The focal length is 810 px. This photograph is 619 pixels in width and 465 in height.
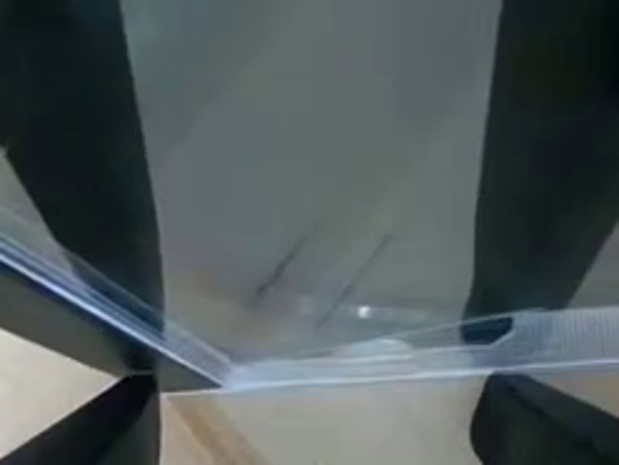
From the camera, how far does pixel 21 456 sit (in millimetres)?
77

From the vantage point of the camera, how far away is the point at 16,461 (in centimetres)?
7.6

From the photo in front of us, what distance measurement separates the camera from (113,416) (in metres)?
0.089

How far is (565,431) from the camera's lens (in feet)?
0.283

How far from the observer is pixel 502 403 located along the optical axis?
0.328 ft

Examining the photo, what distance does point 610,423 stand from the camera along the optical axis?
8.7cm
